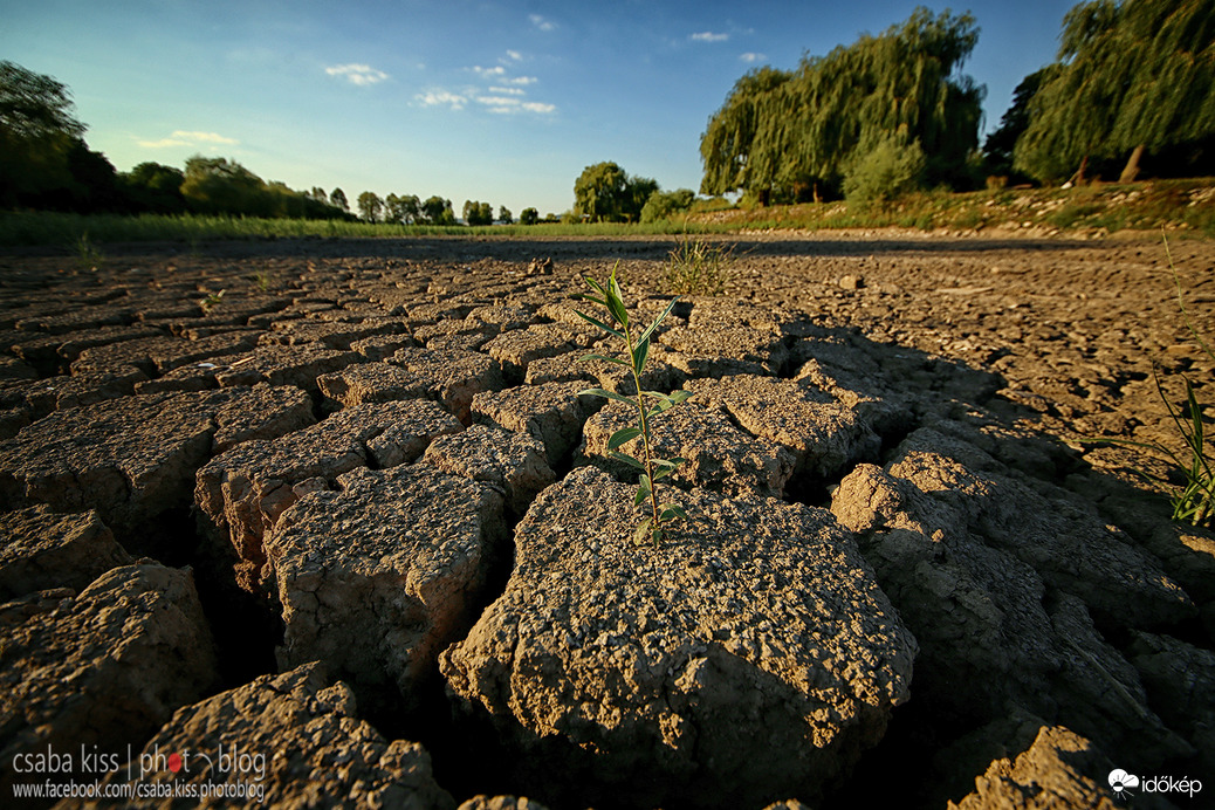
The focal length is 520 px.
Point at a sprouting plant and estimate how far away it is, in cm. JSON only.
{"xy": [640, 403], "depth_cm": 32.4}
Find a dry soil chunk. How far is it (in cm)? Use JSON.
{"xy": [990, 612], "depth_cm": 31.2}
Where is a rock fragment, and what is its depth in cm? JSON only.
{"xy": [304, 471], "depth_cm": 41.3}
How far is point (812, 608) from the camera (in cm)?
29.6
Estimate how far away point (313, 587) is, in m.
0.321
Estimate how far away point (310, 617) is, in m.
0.319
